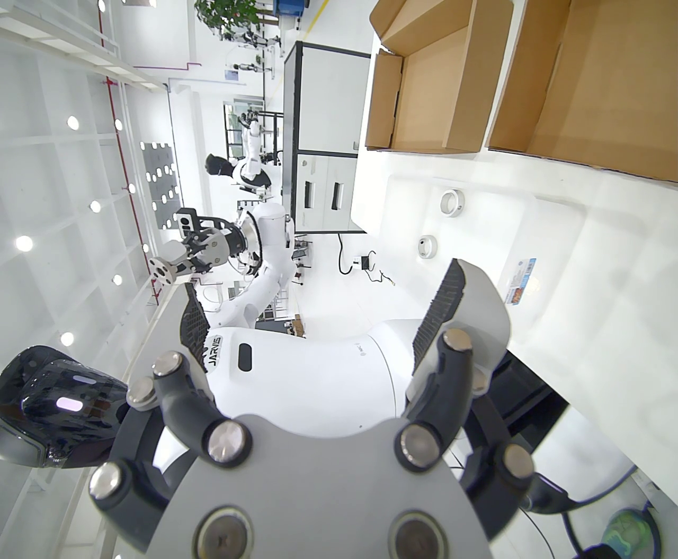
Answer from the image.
Note to self: check how much farther point (214, 74) is from the camera than point (541, 152). (in meters) Answer in JSON.

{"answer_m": 4.37}

Note to self: check how much farther point (342, 275) is from the camera than point (52, 425). (in meters) Answer in JSON.

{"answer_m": 2.56}

Note to self: check how much farther point (92, 24) is from the camera than point (288, 88). (in meters) Answer in JSON.

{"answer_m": 2.57}

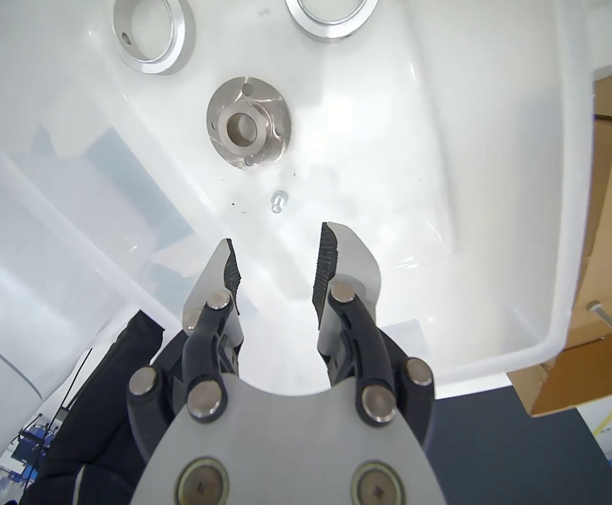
Note to self: check how much farther point (435, 293) is from the camera than point (474, 231). (in meters) Answer in JSON.

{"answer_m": 0.05}

Note to self: check how much farther point (242, 128) is from the camera than point (340, 293). (in meters) Answer in JSON.

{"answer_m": 0.05}

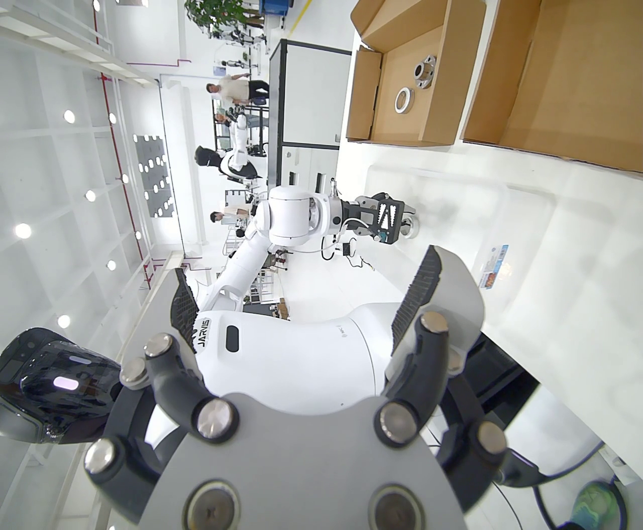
Note to self: check how much farther point (325, 285) is from the camera than point (556, 296). (in meters) Answer in JSON.

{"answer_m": 2.77}

Note to self: check how much farther point (197, 21) is from the camera than point (212, 383). (in meters) Answer in JSON.

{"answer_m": 2.78}

